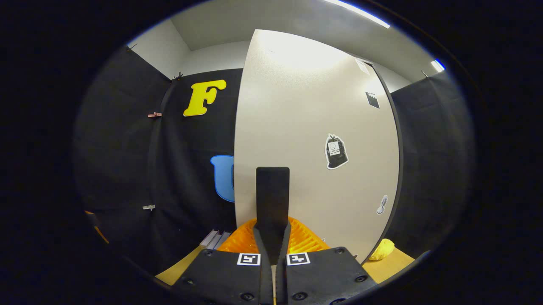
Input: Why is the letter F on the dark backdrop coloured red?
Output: The letter F is not red; it is yellow.
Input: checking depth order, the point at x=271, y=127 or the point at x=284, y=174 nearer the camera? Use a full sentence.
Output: Of the point at x=271, y=127 and the point at x=284, y=174, the camera is closer to the point at x=284, y=174.
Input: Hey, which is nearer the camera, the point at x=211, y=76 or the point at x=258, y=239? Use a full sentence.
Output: Comparing the point at x=211, y=76 and the point at x=258, y=239, the smaller distance from the camera belongs to the point at x=258, y=239.
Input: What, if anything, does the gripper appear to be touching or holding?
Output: Possibly an orange, ribbed object
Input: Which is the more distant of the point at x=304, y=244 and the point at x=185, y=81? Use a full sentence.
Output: Between the point at x=304, y=244 and the point at x=185, y=81, the more distant from the lens is the point at x=185, y=81.
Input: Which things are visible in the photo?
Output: Gripper with square markers, large pale panel, stickers, dark backdrop, clips, letter F, blue shape, orange ribbed object, yellow object, ceiling lights
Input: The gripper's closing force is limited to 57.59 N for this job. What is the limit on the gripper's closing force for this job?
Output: The gripper's closing force is limited to 57.59 N.
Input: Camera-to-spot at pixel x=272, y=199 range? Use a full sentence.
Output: The image puts the spot at pixel x=272, y=199 at a depth of 12 centimeters.
